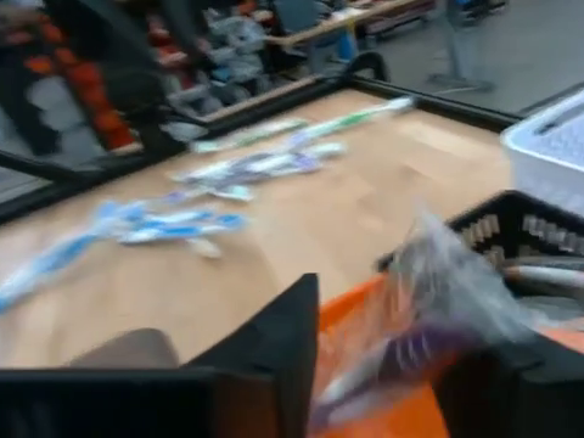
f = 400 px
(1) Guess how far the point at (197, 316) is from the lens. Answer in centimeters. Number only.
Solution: 32.3
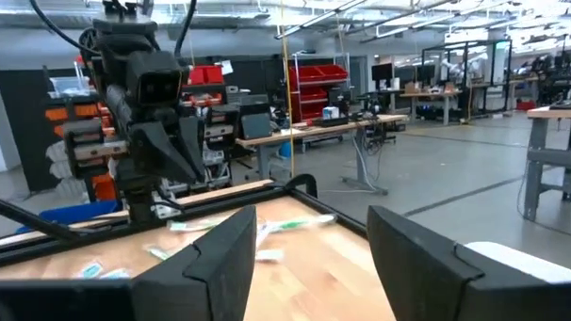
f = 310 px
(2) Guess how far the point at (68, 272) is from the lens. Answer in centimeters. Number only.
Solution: 51.3
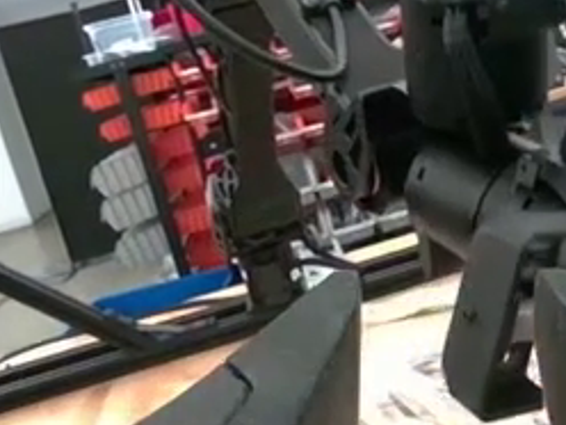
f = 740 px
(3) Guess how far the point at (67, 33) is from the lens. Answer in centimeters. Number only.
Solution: 401.4
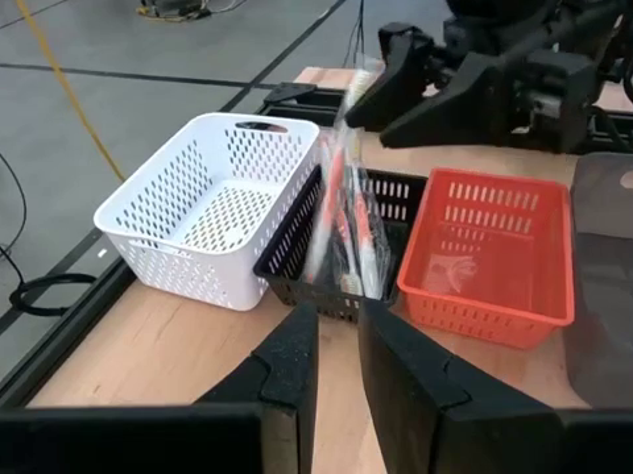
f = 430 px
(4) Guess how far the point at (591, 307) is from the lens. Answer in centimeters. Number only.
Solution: 34.6
